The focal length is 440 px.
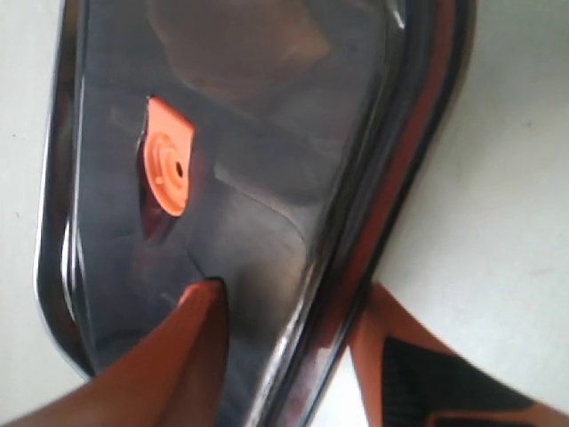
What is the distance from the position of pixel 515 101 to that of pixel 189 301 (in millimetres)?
128

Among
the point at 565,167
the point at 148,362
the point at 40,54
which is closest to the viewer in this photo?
the point at 148,362

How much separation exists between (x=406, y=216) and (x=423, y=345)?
0.105 m

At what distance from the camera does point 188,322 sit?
0.091 metres

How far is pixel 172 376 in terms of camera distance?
0.072m

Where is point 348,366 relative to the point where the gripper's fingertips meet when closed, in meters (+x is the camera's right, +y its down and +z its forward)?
(0.030, 0.051, 0.091)

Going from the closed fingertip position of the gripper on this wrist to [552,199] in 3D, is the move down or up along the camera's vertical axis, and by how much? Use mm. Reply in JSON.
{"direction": "up", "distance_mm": 30}

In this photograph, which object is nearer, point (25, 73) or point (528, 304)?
point (528, 304)

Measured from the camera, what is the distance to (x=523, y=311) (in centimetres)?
16.4

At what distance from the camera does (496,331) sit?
0.170m

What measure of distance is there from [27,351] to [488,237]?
39.3 cm

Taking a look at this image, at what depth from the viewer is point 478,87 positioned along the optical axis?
159 millimetres

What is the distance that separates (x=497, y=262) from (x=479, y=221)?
0.017 metres

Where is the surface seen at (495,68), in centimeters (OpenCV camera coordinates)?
(7.4, -4.4, 15.5)

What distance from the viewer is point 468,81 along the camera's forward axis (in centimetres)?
16.0

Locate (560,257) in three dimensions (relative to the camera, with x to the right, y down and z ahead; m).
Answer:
(0.097, 0.022, 0.155)

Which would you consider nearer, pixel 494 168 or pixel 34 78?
pixel 494 168

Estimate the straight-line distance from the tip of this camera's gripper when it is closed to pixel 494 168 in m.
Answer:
0.096

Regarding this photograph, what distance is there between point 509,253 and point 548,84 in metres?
0.060

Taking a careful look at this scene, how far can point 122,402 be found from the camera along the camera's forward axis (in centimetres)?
6.4

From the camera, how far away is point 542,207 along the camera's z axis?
0.155 metres

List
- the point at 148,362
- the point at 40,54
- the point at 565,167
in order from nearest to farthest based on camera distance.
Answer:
the point at 148,362
the point at 565,167
the point at 40,54

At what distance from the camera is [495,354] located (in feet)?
0.565

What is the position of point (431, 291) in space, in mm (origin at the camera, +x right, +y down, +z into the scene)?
(61, 40, 182)

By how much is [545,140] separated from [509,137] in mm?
11

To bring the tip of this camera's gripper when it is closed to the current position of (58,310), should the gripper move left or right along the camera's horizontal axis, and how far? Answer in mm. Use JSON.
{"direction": "left", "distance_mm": 113}
